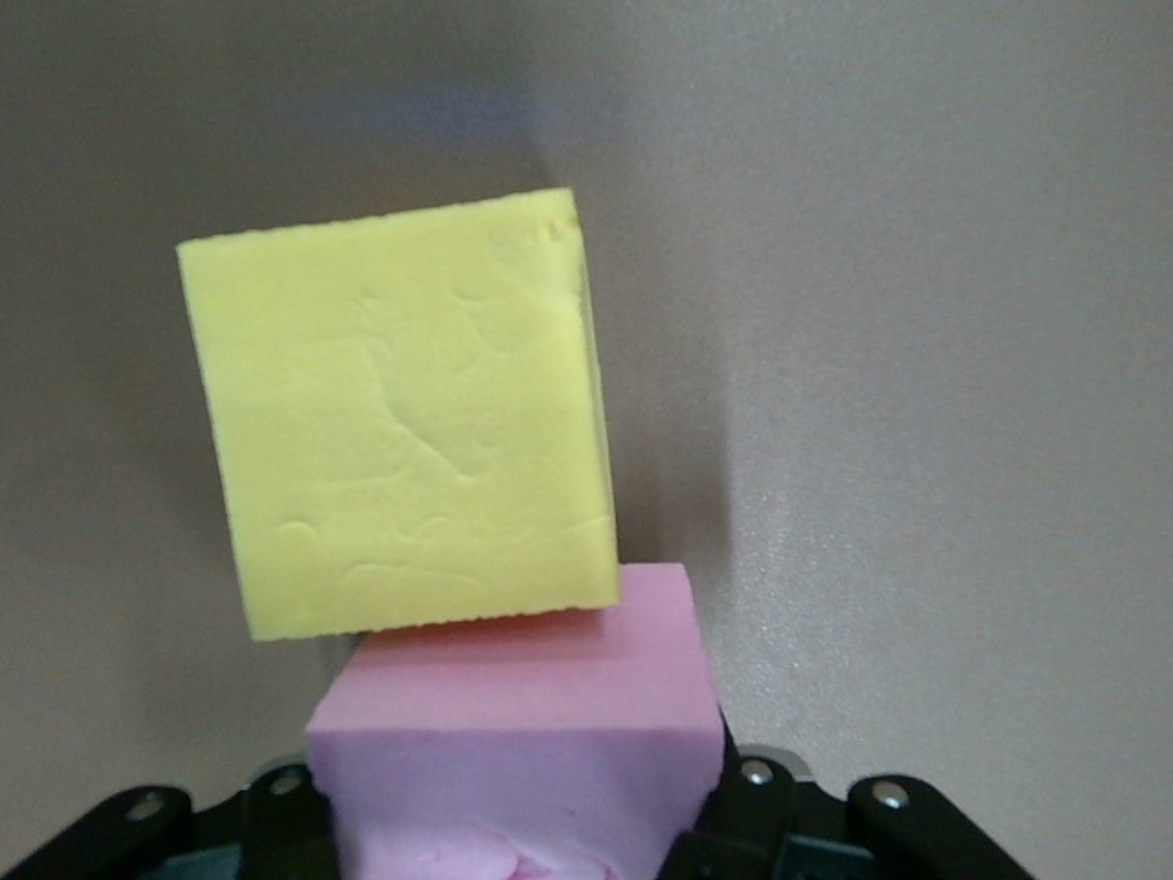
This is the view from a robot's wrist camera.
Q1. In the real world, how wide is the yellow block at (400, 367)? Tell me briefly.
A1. 6.1 centimetres wide.

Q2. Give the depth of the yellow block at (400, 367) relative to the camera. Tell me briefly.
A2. Maybe 10.8 centimetres.

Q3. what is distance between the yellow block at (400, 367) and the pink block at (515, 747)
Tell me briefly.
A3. 5.8 centimetres

